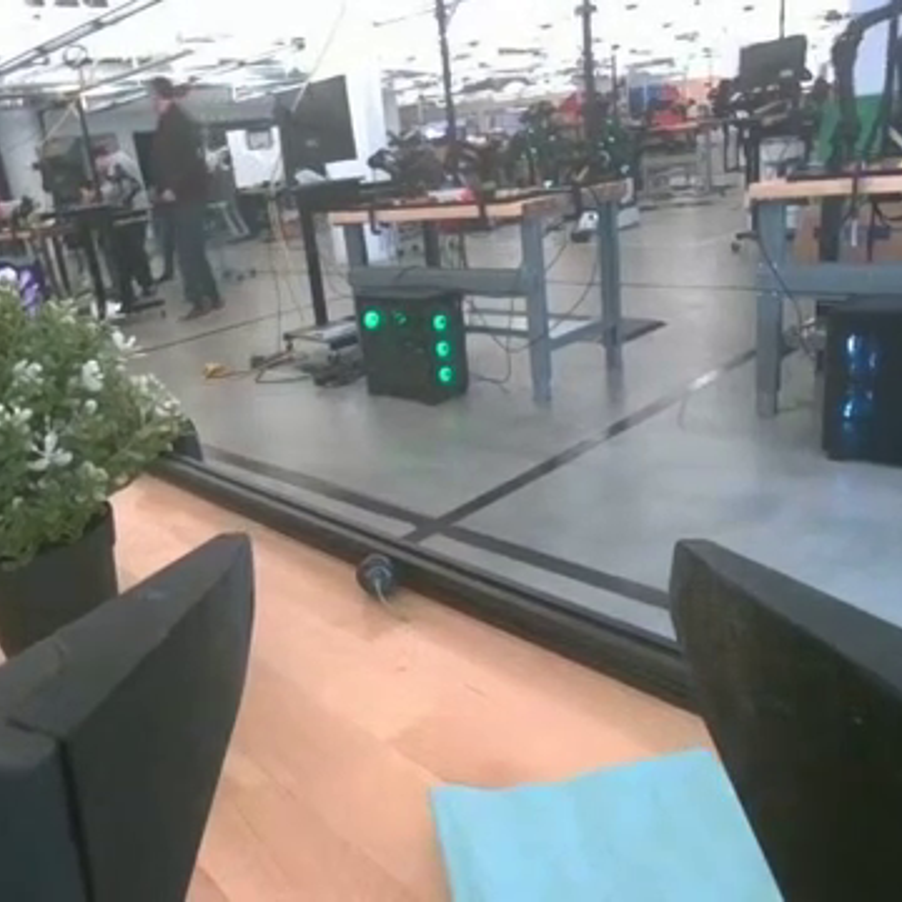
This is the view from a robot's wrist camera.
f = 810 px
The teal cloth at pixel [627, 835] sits 0.225m from the gripper's fingertips.
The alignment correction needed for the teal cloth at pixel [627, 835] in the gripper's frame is 0.073m to the right and 0.173m down.
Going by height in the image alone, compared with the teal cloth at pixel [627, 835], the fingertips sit higher.
